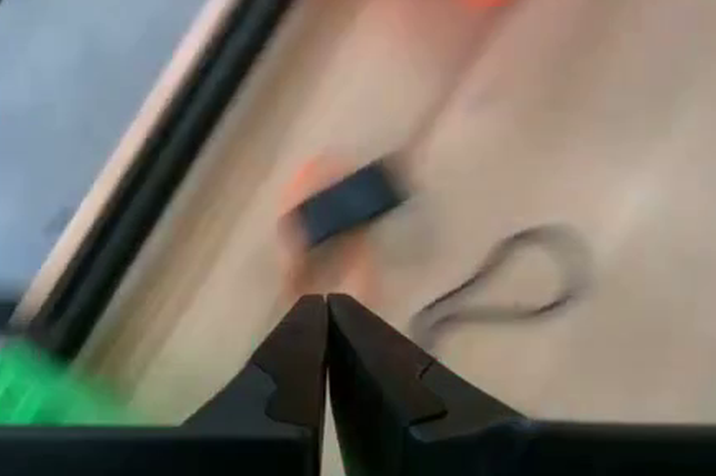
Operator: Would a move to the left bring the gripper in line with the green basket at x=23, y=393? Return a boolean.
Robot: true
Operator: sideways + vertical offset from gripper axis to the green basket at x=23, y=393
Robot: Go 4.4 in to the left and 3.1 in down.
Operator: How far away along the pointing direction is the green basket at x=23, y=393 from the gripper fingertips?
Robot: 3.1 in in the pointing direction.
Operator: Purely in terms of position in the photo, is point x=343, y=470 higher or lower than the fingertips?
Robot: Point x=343, y=470 is lower in the photo.
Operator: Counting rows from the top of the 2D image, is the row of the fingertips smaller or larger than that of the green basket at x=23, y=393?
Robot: The row number is smaller for the fingertips.
